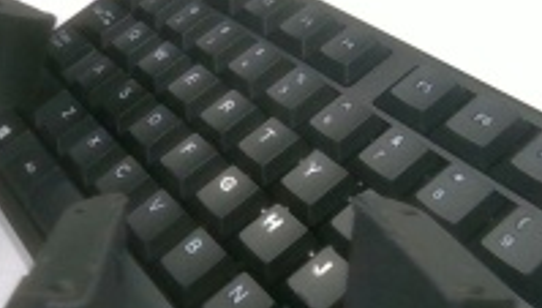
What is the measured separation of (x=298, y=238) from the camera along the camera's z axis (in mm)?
150

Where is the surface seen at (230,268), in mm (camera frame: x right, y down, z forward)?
(-11, 29, 150)

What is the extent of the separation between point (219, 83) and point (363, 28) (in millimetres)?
49

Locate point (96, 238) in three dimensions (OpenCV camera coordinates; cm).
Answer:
(-2.6, 1.2, 8.4)

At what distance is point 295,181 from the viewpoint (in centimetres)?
16.0

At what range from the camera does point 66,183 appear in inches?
6.98

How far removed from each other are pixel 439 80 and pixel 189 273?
0.087 metres

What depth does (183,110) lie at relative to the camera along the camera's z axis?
188 mm

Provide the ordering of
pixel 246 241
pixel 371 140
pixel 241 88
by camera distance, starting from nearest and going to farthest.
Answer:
pixel 246 241
pixel 371 140
pixel 241 88

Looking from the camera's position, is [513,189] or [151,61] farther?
[151,61]

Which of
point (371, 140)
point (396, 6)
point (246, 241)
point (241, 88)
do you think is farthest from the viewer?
point (396, 6)

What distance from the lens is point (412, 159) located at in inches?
6.25

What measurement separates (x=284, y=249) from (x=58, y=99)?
10.4 centimetres

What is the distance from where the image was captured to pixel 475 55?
0.670 feet

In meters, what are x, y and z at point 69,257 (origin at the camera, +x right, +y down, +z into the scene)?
(-0.028, 0.014, 0.078)

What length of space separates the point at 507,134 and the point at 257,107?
0.067 metres

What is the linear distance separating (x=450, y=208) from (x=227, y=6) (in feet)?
0.368

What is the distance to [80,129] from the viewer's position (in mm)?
191

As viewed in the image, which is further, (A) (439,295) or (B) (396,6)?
(B) (396,6)

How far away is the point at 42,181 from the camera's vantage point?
7.09 inches

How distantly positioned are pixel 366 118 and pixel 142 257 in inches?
2.86

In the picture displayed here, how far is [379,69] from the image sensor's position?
181mm
